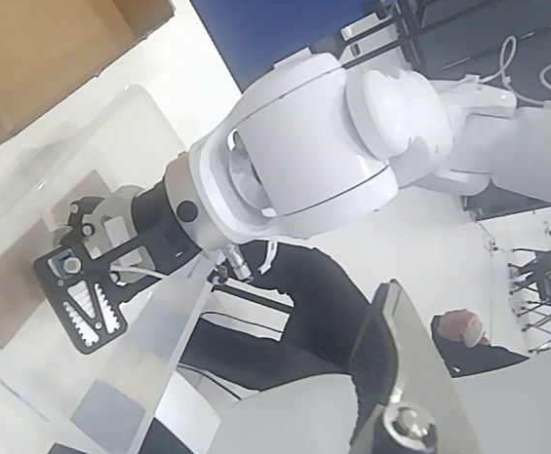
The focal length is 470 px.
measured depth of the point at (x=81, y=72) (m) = 0.5
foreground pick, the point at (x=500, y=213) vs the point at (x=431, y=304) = point at (x=431, y=304)
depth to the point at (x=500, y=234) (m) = 6.3
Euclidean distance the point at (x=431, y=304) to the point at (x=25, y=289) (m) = 3.9
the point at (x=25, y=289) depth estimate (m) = 0.4
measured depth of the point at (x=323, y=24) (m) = 1.3
